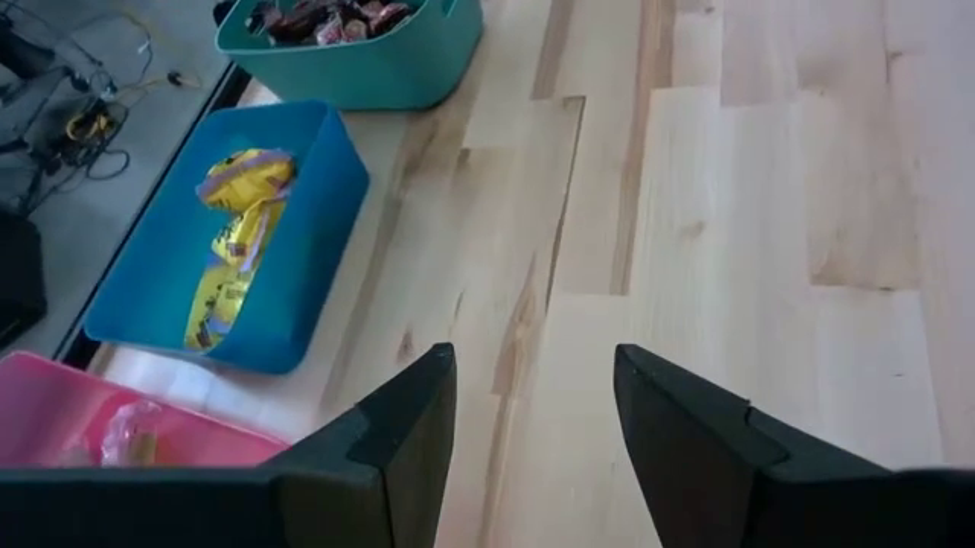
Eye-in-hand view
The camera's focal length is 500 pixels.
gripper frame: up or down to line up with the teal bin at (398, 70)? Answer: In the tool frame, pointing straight at the teal bin at (398, 70) requires the gripper to move up.
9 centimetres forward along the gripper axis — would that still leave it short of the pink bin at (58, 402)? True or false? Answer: True
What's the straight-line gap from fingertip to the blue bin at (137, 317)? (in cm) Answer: approx 33.2 centimetres
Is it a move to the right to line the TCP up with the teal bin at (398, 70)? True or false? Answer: False
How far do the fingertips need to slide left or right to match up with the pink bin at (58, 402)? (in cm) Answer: 31.5 centimetres left.
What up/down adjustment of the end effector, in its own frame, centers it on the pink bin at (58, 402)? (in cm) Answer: For the arm to point straight at the pink bin at (58, 402), its up/down shift in the tool frame is 14.3 centimetres down.
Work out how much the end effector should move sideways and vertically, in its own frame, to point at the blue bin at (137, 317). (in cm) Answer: It's 25.0 centimetres left and 8.2 centimetres down in the gripper's frame.
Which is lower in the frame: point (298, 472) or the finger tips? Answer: In the frame, point (298, 472) appears lower than the finger tips.
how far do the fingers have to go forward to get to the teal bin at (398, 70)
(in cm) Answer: Around 28.3 centimetres forward.
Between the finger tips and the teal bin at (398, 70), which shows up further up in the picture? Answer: In the picture, the teal bin at (398, 70) appears further up.
